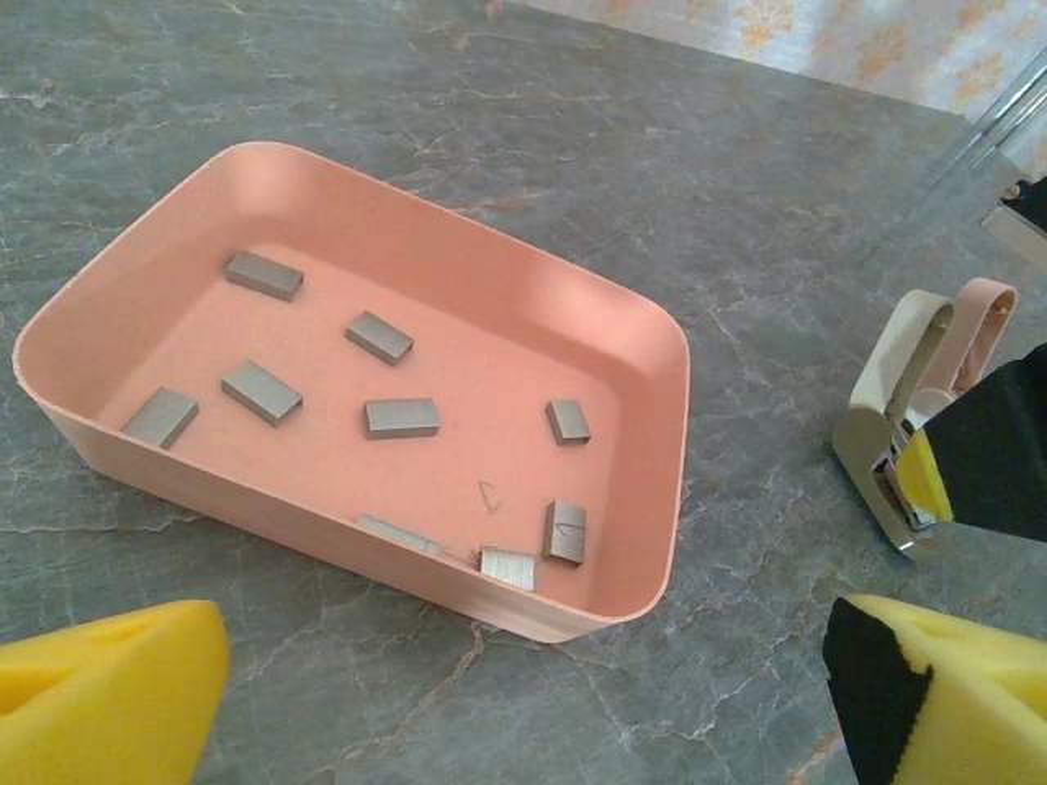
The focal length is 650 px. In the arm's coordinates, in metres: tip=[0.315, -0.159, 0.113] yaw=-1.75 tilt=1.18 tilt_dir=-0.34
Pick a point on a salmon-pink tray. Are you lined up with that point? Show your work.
Salmon-pink tray: pixel (514, 327)
Where the gripper would land if lowered straight down: (392, 761)
Offset right in the image ~ 0.027 m
Offset up in the image ~ 0.157 m
Image right, in the arm's axes = (cos(yaw), sin(yaw)) = (cos(-1.75), sin(-1.75)) = (-0.178, -0.984)
Image up, in the arm's axes = (-sin(yaw), cos(yaw)) = (0.984, -0.178)
Move = offset right * image right + offset up * image up = 0.027 * (-0.178, -0.984) + 0.157 * (0.984, -0.178) = (0.150, -0.055) m
Target = tip + move = (0.315, -0.159) + (0.150, -0.055) = (0.465, -0.214) m
Distance to move = sqrt(0.150**2 + (-0.055)**2) = 0.160 m
Lined up (within 0.02 m)? 0.160 >= 0.02, so no
